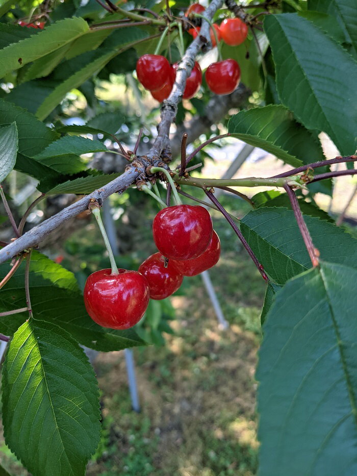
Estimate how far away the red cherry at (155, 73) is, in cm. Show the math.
Edges: (153, 54), (153, 91)
True span ≈ 2.2 cm
Apparent span = 91 − 54 = 37 px
Focal length ≈ 340 px
Depth = focal length × true span ÷ apparent span = 340 × 2.2 ÷ 37 = 20.2 cm
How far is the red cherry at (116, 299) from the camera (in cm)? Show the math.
Edges: (83, 299), (149, 299)
True span ≈ 2.4 cm
Apparent span = 149 − 83 = 66 px
Depth = focal length × true span ÷ apparent span = 340 × 2.4 ÷ 66 = 12.4 cm
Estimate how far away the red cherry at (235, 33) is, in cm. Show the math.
Edges: (218, 31), (248, 31)
True span ≈ 2.2 cm
Apparent span = 248 − 218 = 30 px
Depth = focal length × true span ÷ apparent span = 340 × 2.2 ÷ 30 = 24.9 cm
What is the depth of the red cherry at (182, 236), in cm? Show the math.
Edges: (152, 232), (212, 232)
True span ≈ 2.1 cm
Apparent span = 212 − 152 = 60 px
Depth = focal length × true span ÷ apparent span = 340 × 2.1 ÷ 60 = 11.9 cm
